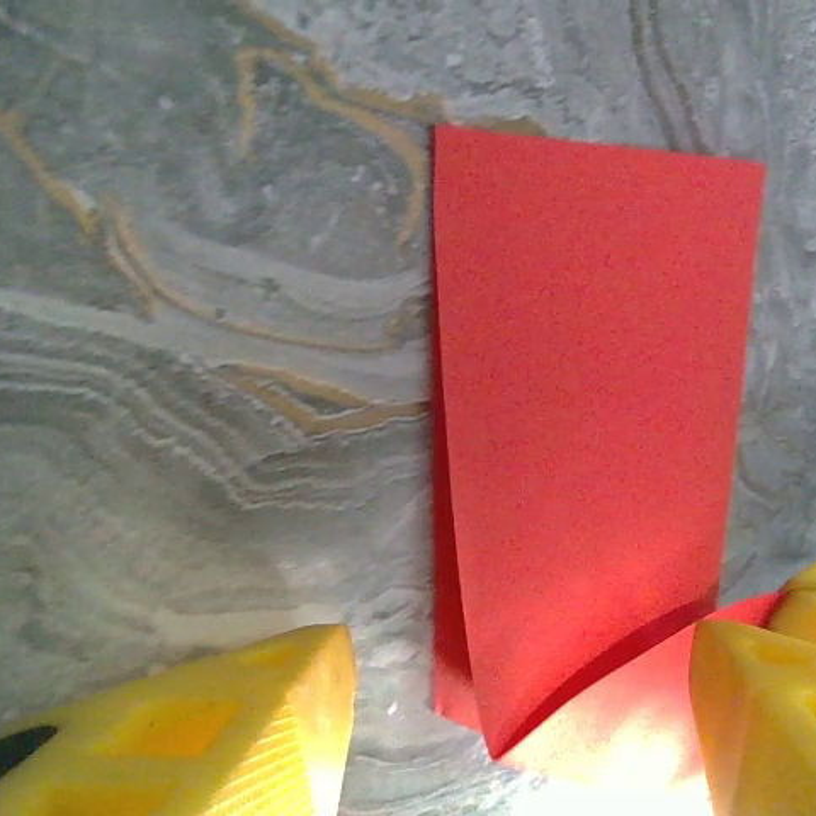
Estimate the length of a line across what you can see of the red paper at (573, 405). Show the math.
True span ≈ 13.0 cm
Edge pixels: (536, 769), (600, 146)
Span in pixels = √((600 - 536)² + (769 - 146)²) = 626 px
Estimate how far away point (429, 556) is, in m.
0.11
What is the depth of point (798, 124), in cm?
16.8
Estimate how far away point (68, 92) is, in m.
0.06
